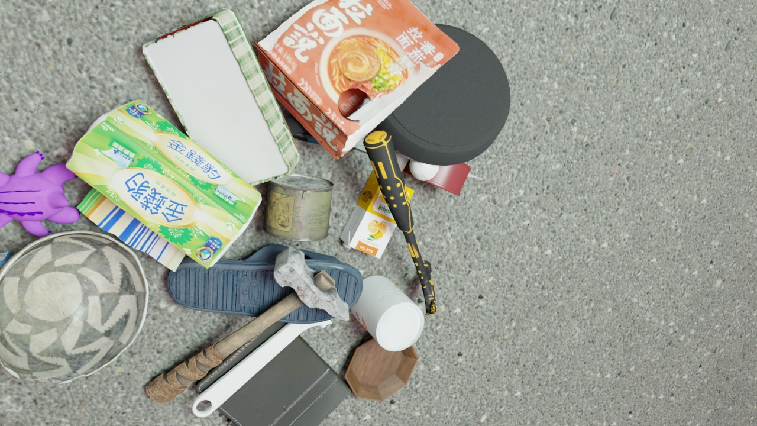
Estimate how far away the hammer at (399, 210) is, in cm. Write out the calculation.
Opposite edges: (374, 131), (431, 313)
Real size across the view ≈ 27.0 cm
Size in the image = sqrt((431 - 374)^2 + (313 - 131)^2) = 191 px
Focal length ≈ 540 px
Distance from the camera = focal length * real size / size in the image = 540 * 27.0 / 191 = 76.3 cm
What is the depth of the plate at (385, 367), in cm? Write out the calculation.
Opposite edges: (345, 370), (413, 369)
Real size across the view ≈ 11.4 cm
Size in the image = sqrt((413 - 345)^2 + (370 - 369)^2) = 68 px
Distance from the camera = focal length * real size / size in the image = 540 * 11.4 / 68 = 90.5 cm
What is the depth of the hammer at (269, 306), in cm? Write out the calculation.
Opposite edges: (145, 390), (362, 279)
Real size across the view ≈ 33.0 cm
Size in the image = sqrt((362 - 145)^2 + (390 - 279)^2) = 244 px
Distance from the camera = focal length * real size / size in the image = 540 * 33.0 / 244 = 73.0 cm
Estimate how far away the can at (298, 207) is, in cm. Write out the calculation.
Opposite edges: (265, 206), (330, 206)
Real size across the view ≈ 9.0 cm
Size in the image = 330 - 265 = 65 px
Distance from the camera = focal length * real size / size in the image = 540 * 9.0 / 65 = 74.8 cm
